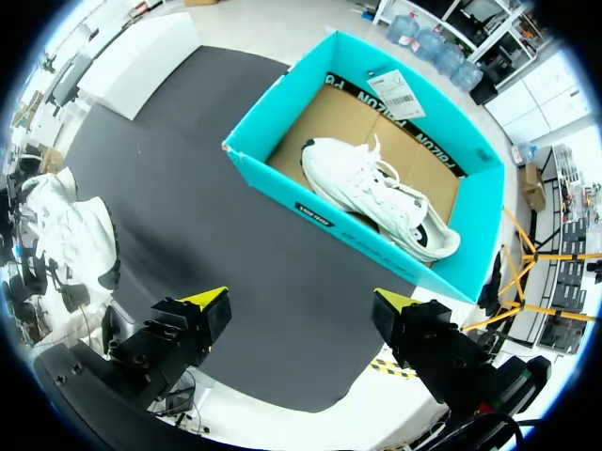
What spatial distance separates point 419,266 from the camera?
0.195 meters

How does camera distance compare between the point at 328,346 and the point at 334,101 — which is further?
the point at 334,101

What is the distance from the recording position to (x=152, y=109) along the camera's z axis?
1.109ft

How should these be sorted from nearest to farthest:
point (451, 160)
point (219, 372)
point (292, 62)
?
point (219, 372)
point (451, 160)
point (292, 62)

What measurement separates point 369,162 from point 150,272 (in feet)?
1.481

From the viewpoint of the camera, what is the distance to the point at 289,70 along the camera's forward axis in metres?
0.197

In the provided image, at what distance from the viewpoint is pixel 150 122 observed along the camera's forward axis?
1.100 feet

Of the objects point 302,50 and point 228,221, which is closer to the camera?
point 228,221

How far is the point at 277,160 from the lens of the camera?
344mm

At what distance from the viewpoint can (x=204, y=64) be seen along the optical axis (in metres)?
0.357

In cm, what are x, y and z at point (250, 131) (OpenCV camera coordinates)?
(-6.1, -10.8, 21.7)

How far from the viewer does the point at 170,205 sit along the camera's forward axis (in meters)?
0.326

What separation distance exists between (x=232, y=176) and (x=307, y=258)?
199 mm

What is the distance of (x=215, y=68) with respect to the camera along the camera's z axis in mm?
358

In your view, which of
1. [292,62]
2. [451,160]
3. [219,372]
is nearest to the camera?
[219,372]

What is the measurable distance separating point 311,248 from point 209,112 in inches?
13.88

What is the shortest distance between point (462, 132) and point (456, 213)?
0.574ft

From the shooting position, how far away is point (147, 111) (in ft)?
1.104

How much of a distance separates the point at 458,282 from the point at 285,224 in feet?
1.060

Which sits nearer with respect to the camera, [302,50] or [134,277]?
[134,277]

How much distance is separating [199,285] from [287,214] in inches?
8.22

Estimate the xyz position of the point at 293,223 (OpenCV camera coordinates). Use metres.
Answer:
(-0.014, 0.004, 0.341)

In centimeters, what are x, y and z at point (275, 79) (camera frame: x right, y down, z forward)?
(-5.9, -31.9, 36.4)
